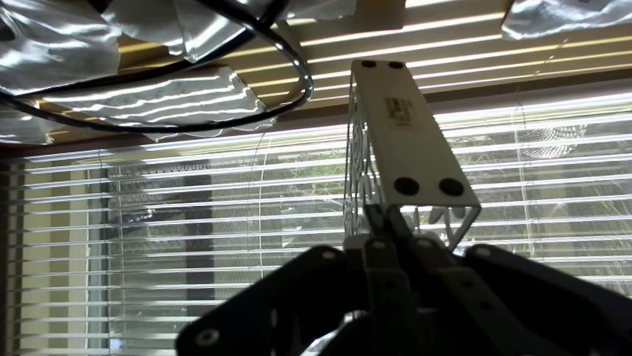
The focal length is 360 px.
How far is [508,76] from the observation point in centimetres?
35.3

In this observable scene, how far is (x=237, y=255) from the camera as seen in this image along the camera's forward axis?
47.2 cm

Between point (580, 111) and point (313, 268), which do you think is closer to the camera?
point (313, 268)

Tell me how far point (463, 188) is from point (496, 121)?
1.043 feet

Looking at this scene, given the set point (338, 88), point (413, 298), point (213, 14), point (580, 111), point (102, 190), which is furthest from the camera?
point (102, 190)

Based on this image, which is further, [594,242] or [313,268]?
[594,242]

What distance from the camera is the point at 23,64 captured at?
258mm

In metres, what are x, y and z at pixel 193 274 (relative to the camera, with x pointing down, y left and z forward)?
(0.125, 0.166, 0.482)

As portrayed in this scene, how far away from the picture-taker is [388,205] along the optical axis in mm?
139

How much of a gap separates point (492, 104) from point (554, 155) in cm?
9.2

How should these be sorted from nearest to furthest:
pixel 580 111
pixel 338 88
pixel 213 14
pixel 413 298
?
pixel 413 298, pixel 213 14, pixel 338 88, pixel 580 111

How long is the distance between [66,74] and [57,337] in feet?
1.421

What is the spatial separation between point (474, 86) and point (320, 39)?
19.3 cm

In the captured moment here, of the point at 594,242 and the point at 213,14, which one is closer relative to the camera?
the point at 213,14

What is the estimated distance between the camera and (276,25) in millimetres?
240

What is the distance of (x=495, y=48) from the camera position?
29.0cm

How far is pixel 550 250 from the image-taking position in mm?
407

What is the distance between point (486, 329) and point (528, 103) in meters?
0.402

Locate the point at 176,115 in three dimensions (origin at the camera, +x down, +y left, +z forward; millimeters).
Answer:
(-71, 156, 398)

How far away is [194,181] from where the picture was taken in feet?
1.583

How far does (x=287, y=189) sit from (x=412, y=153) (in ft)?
1.028

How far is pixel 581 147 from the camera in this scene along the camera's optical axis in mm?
404

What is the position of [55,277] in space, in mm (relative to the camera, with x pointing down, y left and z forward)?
(139, 379, 523)
